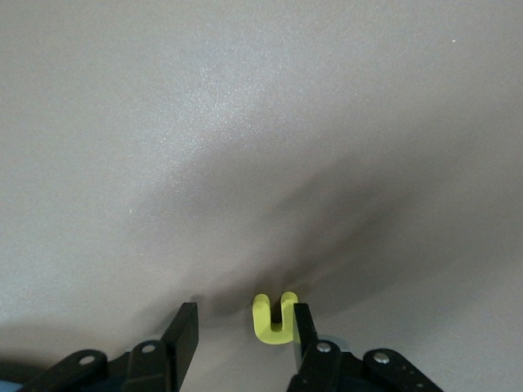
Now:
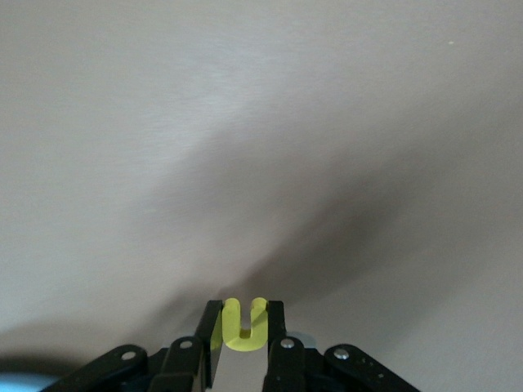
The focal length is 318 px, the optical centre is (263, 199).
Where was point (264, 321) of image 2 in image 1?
moved
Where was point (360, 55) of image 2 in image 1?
[356, 53]
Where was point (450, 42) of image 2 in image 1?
[453, 40]
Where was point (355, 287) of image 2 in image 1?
[347, 297]
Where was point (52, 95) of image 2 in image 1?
[35, 89]
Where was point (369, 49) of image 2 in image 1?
[366, 46]
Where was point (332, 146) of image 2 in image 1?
[324, 148]
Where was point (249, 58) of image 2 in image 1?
[239, 53]
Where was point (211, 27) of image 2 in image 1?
[199, 20]
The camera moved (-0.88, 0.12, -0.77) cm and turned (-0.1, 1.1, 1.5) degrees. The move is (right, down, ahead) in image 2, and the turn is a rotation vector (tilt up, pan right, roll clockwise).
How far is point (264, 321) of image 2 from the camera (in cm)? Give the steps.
Match in image 1: it moved, so can't triangulate
Depth ≈ 14.7 cm
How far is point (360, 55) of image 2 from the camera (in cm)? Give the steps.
Match in image 1: (356, 53)
Lens distortion: small
Without the rotation = (356, 53) rotated by (0.1, -1.1, -1.5) degrees = (346, 51)
Parallax in x = 346 − 360 = -14 px
Pixels from centre = 346 − 263 = 83 px
Depth = (focal length × move right − pixels from centre × move ahead) / parallax = (318 × (-0.88) − 83 × (-0.77)) / (-14) = (-279.84 − (-63.91)) / (-14) = -215.93 / (-14) = 15.4 cm
